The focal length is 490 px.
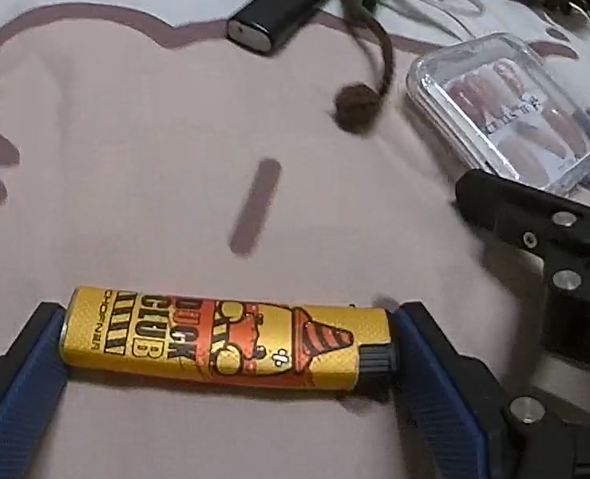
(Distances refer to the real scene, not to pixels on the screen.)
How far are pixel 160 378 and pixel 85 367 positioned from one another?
0.057ft

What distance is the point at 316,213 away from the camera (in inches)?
5.61

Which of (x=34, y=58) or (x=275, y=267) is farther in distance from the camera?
(x=34, y=58)

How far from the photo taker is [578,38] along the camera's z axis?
0.239 metres

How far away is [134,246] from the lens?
0.124 m

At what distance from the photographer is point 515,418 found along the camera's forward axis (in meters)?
0.077

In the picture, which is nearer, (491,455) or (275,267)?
(491,455)

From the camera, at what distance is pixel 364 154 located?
159mm

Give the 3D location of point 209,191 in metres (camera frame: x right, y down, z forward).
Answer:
(-0.024, -0.014, 0.138)

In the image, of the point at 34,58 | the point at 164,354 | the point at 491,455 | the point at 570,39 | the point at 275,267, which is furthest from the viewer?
the point at 570,39

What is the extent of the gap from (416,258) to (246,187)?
2.13 inches

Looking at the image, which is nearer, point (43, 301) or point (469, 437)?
point (469, 437)

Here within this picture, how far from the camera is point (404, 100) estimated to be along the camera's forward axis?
17.8 centimetres

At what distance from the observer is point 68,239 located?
11.9cm

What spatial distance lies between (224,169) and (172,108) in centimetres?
3.1

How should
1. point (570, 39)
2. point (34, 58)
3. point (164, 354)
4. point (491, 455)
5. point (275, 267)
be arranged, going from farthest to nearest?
point (570, 39)
point (34, 58)
point (275, 267)
point (164, 354)
point (491, 455)

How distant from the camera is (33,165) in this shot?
0.128m

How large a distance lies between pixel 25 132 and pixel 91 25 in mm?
61

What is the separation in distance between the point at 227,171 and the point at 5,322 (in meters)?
0.077

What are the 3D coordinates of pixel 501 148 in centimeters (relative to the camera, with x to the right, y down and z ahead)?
(7.4, -3.0, 16.1)

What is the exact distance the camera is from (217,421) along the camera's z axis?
0.105 m

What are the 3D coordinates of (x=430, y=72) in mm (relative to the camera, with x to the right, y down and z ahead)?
(52, -61, 171)

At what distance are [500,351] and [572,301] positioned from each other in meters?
0.037
